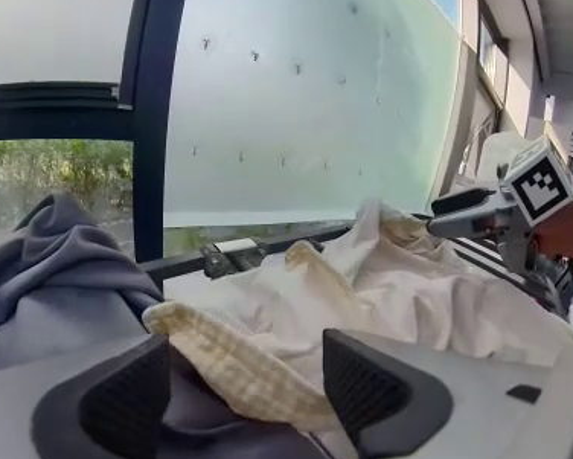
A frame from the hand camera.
Distance of the surface at x=413, y=49 from camera < 40 cm? Reply YES or NO. -> NO
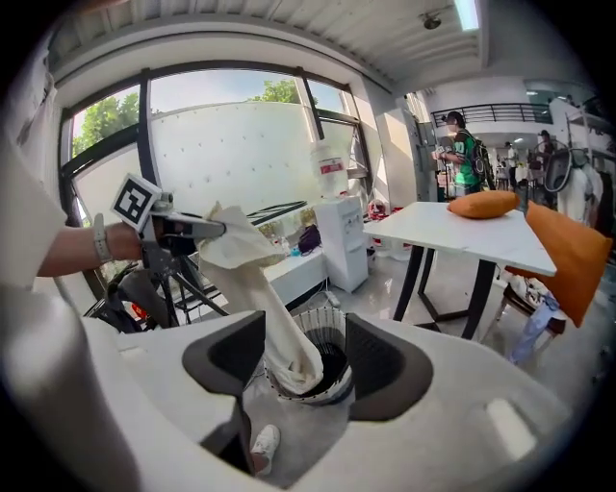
Distance of the surface at x=383, y=256 from camera < 270 cm? Reply YES or NO. -> YES
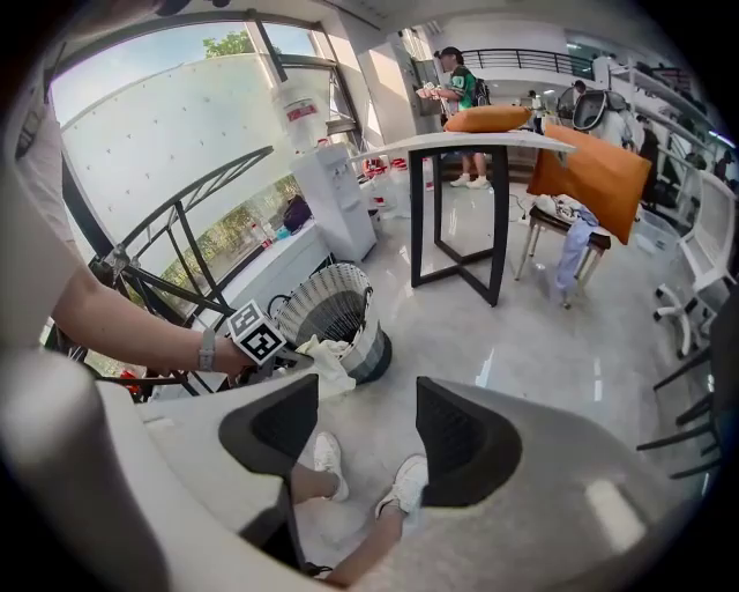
Distance of the surface at x=210, y=266 from camera < 230 cm? Reply YES or NO. -> YES
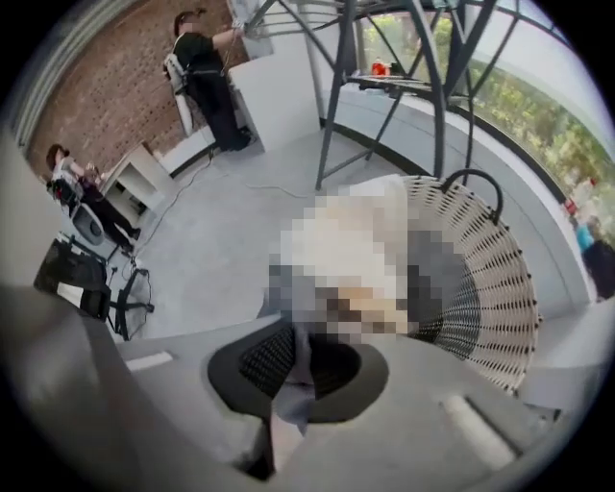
Distance of the surface at x=206, y=126 from camera < 86 cm? Reply YES or NO. -> NO
